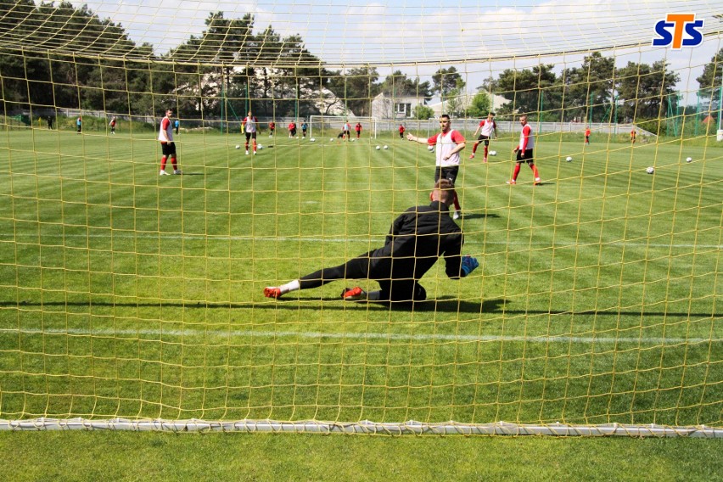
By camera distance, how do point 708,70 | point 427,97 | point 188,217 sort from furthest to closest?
point 188,217
point 427,97
point 708,70

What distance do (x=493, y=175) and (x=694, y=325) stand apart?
1554cm

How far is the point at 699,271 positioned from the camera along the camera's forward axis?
802 centimetres

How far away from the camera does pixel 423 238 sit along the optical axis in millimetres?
6004

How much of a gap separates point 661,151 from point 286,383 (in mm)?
25498

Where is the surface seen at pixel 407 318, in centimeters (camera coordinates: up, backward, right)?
(-77, -612, 46)

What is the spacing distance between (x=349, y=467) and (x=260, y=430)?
27.3 inches

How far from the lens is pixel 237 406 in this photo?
436cm

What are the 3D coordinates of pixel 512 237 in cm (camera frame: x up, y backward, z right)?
(6, -1016, 250)

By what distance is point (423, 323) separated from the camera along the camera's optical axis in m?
5.96

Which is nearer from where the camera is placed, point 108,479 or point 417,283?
point 108,479

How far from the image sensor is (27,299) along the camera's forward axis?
6438mm

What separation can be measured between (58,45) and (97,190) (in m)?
10.2

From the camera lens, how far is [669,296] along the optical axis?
22.8ft

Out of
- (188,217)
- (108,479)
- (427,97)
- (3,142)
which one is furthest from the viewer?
(3,142)

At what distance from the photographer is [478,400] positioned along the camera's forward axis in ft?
14.7

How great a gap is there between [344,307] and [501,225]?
19.6 feet

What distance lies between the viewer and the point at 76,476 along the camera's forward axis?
347 centimetres

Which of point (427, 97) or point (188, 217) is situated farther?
point (188, 217)

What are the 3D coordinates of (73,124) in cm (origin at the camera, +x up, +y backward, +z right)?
(178, -942, -440)

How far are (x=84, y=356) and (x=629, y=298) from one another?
5.53 m

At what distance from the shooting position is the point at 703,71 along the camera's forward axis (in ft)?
15.2

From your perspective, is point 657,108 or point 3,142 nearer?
point 657,108
